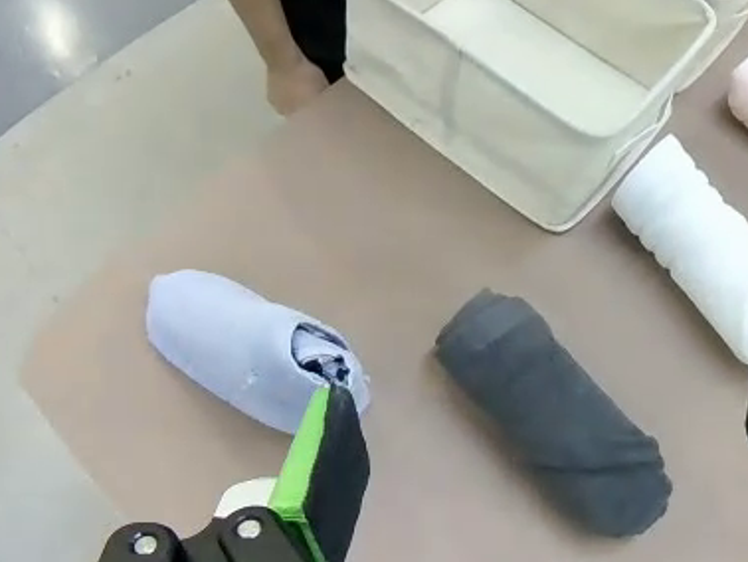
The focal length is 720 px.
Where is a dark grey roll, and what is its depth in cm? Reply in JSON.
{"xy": [592, 462], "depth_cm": 46.6}
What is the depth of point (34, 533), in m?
1.11
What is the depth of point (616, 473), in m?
0.46
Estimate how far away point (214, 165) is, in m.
1.63
